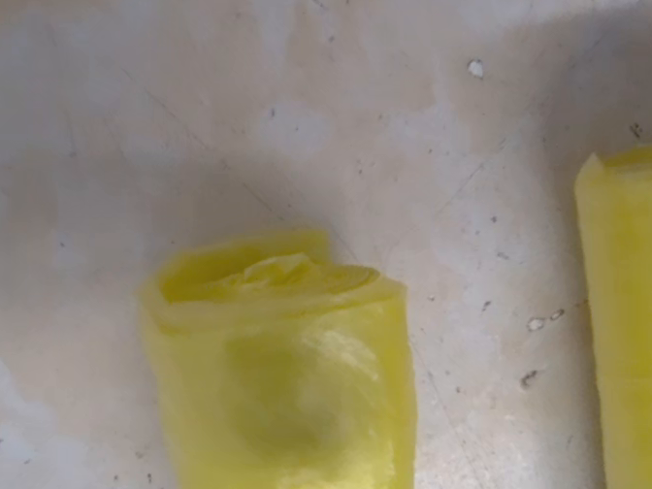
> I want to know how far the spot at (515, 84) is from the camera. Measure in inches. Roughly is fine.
7 inches
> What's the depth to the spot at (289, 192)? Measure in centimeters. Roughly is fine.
16 centimeters
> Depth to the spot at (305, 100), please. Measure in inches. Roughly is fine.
6 inches
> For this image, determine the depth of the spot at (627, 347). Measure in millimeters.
149 millimeters
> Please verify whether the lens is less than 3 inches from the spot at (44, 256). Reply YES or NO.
NO
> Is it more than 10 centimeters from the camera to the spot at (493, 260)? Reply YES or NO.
YES
